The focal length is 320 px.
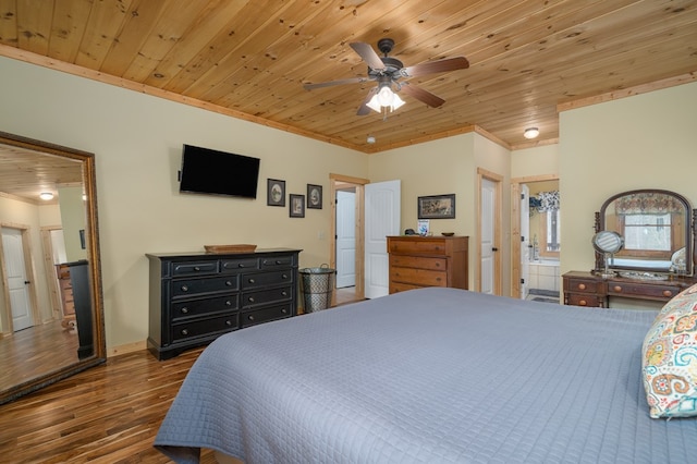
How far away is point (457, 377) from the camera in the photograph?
0.98m

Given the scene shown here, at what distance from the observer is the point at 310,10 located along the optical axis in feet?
6.76

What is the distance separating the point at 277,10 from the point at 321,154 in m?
2.76

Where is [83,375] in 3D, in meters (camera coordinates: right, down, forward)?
(-2.11, 1.14, 2.59)

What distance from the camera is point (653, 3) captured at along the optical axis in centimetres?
198

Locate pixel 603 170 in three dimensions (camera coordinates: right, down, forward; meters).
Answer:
(2.61, -0.63, 3.32)

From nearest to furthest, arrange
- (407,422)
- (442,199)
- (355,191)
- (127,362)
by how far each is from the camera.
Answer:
(407,422) < (127,362) < (442,199) < (355,191)

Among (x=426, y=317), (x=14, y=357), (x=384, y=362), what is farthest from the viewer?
(x=14, y=357)

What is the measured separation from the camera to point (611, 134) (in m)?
3.27

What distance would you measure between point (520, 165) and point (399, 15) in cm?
392

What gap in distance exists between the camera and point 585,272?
3.33m

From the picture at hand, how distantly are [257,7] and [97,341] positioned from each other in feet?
9.67

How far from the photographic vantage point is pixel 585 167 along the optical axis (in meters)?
3.42

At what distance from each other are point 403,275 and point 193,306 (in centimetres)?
263

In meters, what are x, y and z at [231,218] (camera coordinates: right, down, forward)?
(-1.37, -0.16, 3.81)

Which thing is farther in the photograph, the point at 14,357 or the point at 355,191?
the point at 355,191

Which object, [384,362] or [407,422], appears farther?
[384,362]

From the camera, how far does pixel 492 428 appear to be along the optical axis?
0.73 metres

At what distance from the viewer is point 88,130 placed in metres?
2.85

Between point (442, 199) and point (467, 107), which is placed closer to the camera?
point (467, 107)

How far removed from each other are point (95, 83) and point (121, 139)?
50cm

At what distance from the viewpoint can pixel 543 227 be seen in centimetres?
644

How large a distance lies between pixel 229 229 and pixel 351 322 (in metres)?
2.66
